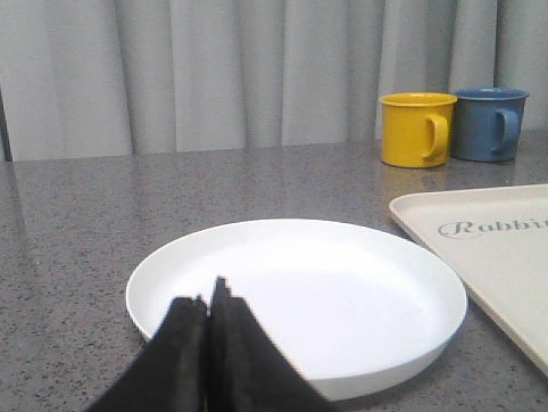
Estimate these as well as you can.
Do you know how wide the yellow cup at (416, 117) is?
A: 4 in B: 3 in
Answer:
B
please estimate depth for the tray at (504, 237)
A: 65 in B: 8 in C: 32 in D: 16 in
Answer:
D
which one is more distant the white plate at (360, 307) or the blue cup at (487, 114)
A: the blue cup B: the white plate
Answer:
A
